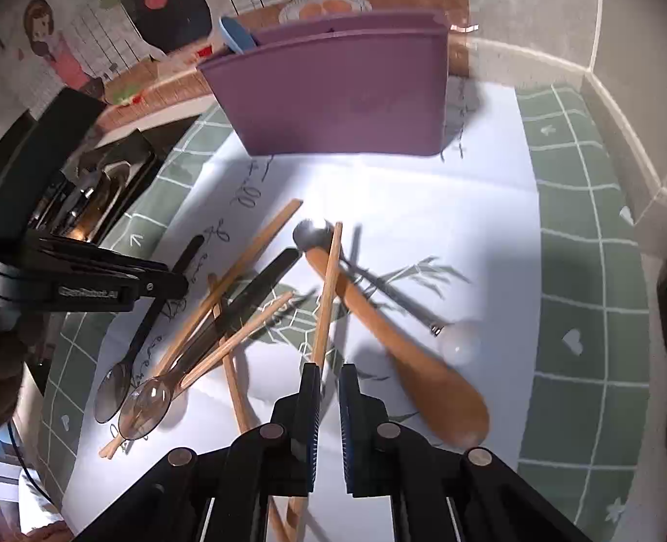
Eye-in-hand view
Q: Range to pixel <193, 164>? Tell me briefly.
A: The depth of pixel <193, 164> is 27.9 cm.
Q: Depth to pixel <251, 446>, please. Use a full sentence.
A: The distance between the camera and pixel <251, 446> comes out to 6.8 cm.
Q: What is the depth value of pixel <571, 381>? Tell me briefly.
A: Pixel <571, 381> has a depth from the camera of 11.6 cm.
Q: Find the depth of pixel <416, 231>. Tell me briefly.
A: In camera coordinates, pixel <416, 231> has a depth of 18.5 cm.
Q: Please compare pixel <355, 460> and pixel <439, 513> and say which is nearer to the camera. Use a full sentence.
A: Pixel <355, 460> and pixel <439, 513> differ in depth, and the closer of them is pixel <439, 513>.
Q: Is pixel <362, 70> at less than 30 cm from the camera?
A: Yes.
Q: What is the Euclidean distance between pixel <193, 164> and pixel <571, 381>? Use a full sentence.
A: The segment joining pixel <193, 164> and pixel <571, 381> has a length of 36.5 cm.
